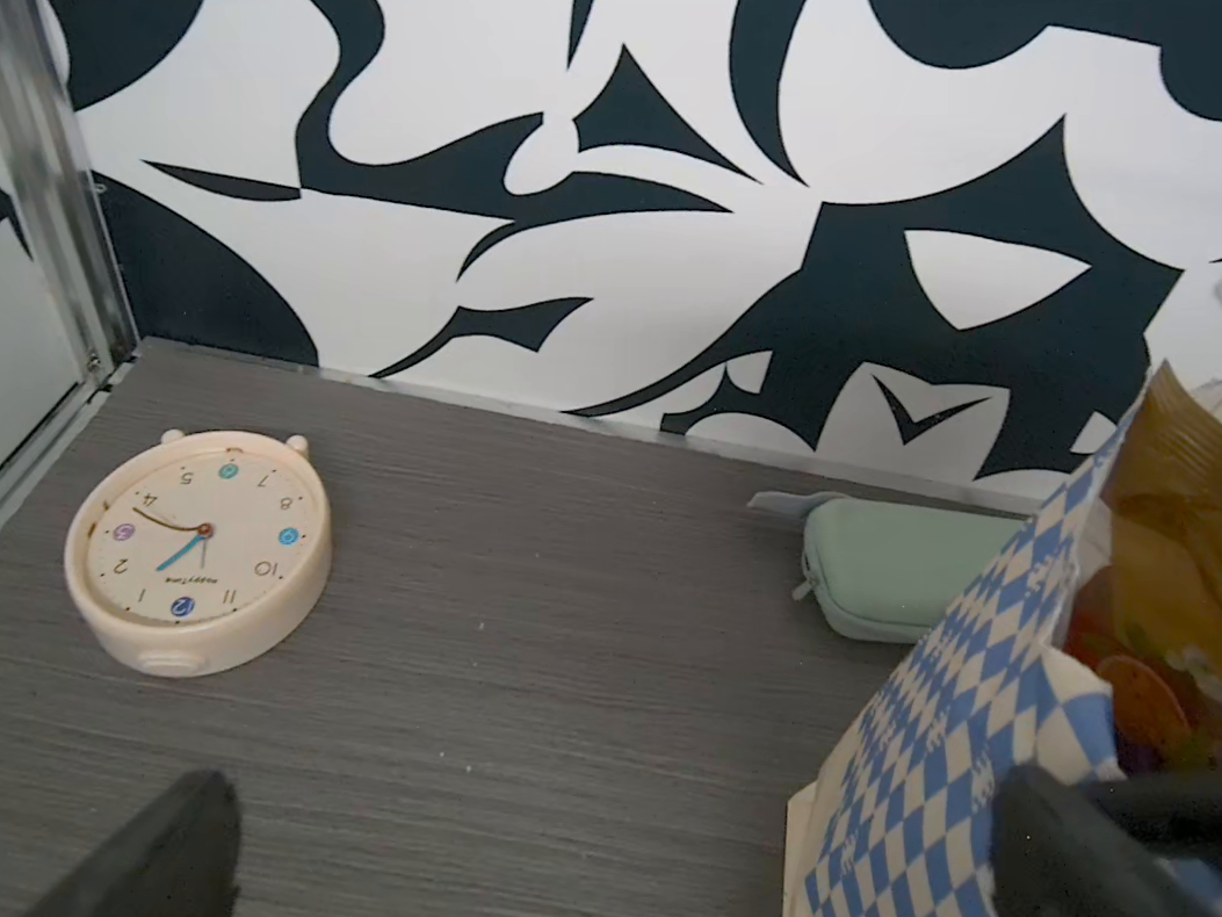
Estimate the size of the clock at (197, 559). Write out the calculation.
Real size: about 13.2 cm
Endpoints: (197, 433), (197, 674)
Apparent size = 674 - 433 = 241 px
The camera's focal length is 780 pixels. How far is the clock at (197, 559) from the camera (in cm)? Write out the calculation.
Depth = focal length * real size / apparent size = 780 * 13.2 / 241 = 42.7 cm
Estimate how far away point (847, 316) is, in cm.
52.7
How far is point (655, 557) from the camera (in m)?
0.48
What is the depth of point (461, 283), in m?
0.54
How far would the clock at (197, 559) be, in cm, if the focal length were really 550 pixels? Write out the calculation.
Depth = focal length * real size / apparent size = 550 * 13.2 / 241 = 30.1 cm
